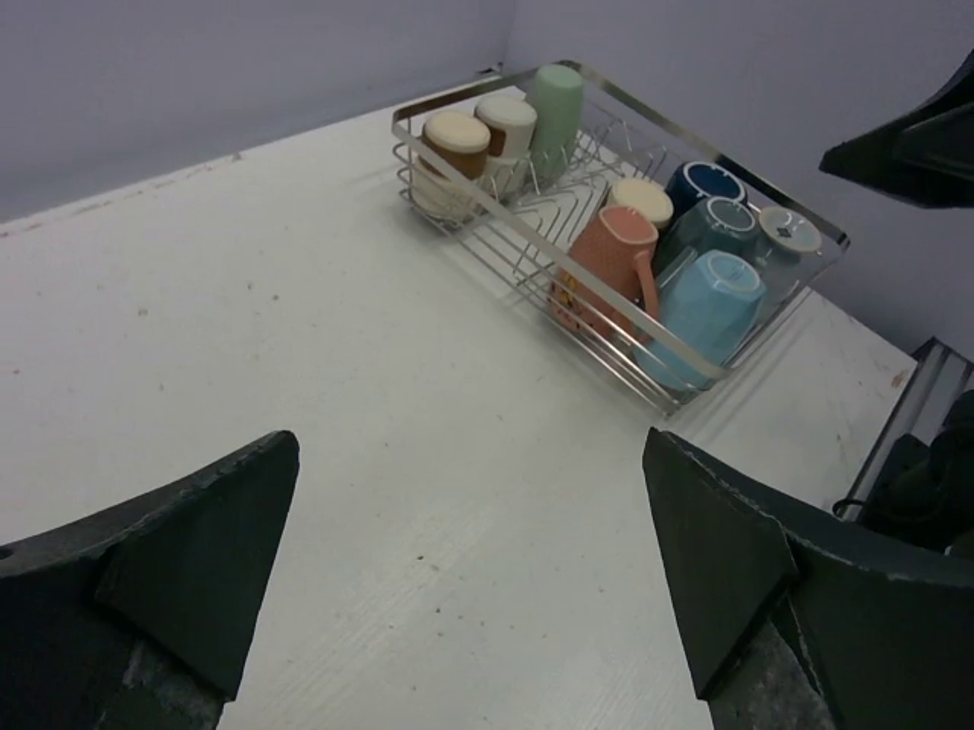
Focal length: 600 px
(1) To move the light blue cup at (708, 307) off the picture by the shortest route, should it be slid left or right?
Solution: right
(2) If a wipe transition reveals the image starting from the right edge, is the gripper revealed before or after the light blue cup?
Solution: after
